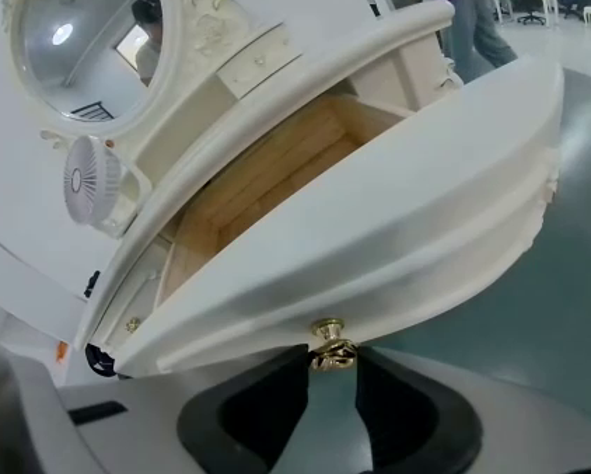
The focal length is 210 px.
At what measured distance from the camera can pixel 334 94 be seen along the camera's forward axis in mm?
233

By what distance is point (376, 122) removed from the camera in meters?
0.18

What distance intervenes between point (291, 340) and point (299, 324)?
17mm

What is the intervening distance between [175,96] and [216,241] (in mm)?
428

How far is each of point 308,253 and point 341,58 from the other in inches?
7.65

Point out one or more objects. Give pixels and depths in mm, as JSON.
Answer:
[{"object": "small gold knob", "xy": [329, 347], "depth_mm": 103}]

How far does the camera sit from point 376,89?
20.9 cm

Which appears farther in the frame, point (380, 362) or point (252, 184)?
point (252, 184)

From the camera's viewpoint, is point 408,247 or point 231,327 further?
point 231,327

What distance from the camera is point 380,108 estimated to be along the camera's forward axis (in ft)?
0.51

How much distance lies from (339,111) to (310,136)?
0.05 metres

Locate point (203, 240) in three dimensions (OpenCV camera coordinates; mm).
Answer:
(-150, 5, 343)

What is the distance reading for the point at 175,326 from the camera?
0.378ft

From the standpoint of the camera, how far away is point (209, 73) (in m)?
0.38

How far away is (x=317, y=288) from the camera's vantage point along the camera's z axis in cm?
9.4

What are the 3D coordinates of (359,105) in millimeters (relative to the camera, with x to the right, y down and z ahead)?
(61, -136, 193)

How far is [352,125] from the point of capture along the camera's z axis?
0.832ft

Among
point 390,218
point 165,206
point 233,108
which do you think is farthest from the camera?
point 233,108
